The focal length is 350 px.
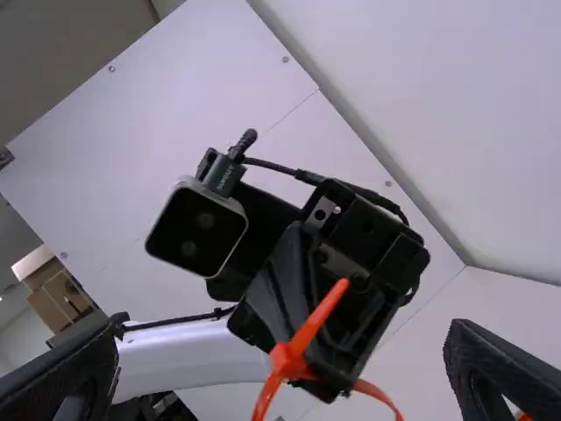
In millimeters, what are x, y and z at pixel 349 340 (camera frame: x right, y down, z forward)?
(25, 47, 127)

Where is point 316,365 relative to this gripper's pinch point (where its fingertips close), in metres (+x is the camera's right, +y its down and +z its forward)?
(0.010, 0.012, 0.011)

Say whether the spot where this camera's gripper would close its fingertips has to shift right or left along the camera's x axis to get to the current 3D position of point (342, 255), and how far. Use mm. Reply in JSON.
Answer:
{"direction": "right", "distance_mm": 29}

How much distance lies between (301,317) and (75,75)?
247.8 cm

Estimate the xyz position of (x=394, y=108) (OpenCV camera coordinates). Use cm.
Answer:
(24.0, -22.5, 72.5)

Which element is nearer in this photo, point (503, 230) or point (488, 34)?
point (488, 34)

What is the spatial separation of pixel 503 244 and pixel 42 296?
3006 mm

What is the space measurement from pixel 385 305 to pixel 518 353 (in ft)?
0.284

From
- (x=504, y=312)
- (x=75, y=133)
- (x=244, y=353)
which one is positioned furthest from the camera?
(x=75, y=133)

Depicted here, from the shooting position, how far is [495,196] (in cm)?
64.1

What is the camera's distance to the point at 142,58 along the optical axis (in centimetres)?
85.1

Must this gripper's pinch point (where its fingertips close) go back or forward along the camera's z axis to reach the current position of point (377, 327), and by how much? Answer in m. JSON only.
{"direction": "forward", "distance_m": 0.047}

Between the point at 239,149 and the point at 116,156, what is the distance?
773mm

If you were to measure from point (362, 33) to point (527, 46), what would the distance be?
309 mm

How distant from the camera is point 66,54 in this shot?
1.923m

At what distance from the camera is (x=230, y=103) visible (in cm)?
86.6

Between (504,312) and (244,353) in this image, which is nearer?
(244,353)

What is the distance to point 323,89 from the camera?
910 mm

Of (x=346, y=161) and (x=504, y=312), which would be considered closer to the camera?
(x=504, y=312)

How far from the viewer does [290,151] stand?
2.874 feet

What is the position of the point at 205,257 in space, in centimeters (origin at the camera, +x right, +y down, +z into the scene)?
(-4.0, 2.2, 18.1)

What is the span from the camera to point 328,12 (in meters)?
0.686

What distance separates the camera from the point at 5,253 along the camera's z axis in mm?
3017

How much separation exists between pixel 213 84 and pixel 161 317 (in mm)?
594

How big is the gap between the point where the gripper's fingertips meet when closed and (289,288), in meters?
0.049

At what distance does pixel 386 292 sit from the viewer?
0.540 ft

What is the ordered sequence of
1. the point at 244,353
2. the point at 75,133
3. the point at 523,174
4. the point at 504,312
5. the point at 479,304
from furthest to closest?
the point at 75,133 → the point at 479,304 → the point at 504,312 → the point at 523,174 → the point at 244,353
